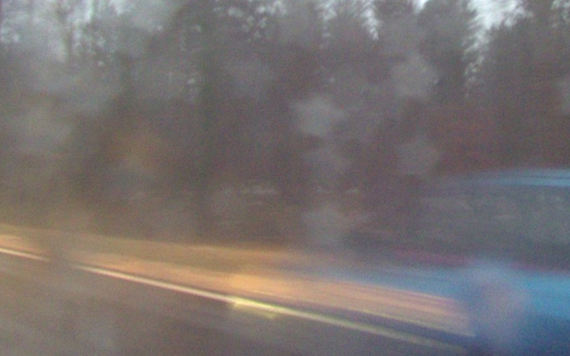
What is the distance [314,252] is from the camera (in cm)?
1500

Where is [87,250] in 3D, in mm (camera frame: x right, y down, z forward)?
(-3398, 1218, 13001)

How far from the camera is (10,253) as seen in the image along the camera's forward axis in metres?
12.0

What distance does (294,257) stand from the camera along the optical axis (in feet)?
52.2

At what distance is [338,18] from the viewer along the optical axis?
1836cm

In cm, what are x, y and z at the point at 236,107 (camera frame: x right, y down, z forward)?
(-131, -196, 2031)

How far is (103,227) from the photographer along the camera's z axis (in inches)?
796

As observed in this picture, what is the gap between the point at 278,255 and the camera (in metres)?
16.0

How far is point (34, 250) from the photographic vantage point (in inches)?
502

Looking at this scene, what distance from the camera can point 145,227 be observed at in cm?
1943

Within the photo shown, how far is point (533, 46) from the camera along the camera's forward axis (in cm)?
1886
